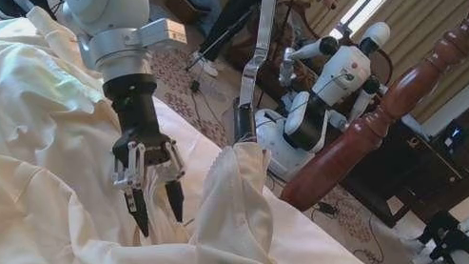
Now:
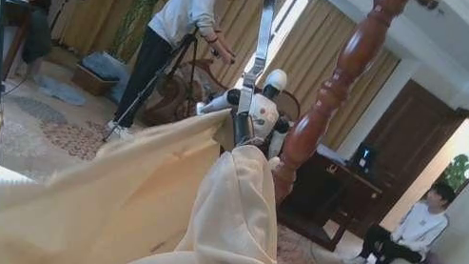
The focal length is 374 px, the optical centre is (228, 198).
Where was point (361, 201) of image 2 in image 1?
[436, 183]
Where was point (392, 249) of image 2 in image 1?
[456, 239]
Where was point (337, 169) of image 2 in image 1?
[418, 143]
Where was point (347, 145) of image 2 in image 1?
[437, 119]
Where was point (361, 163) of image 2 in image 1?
[447, 142]
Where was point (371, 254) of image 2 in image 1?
[431, 240]
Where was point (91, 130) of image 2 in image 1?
[177, 57]
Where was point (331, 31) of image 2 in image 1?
out of view
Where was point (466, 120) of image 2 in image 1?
out of view
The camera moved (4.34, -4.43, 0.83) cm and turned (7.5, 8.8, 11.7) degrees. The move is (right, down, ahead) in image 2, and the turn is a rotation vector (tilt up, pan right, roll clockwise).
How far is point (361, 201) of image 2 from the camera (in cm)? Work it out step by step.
Same point in image 1: (436, 183)
Lens distortion: small
Without the rotation = (436, 183) rotated by (-7.5, -8.8, -11.7) degrees = (364, 198)
Parallax in x = 364 - 361 = 3 px, too small to triangulate
Estimated depth ≈ 368.9 cm
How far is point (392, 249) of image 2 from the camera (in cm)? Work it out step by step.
Same point in image 1: (456, 239)
Lens distortion: small
Without the rotation = (456, 239) rotated by (-7.5, -8.8, -11.7) degrees = (394, 245)
Parallax in y = 245 - 249 = -4 px, too small to triangulate
Estimated depth ≈ 349.2 cm
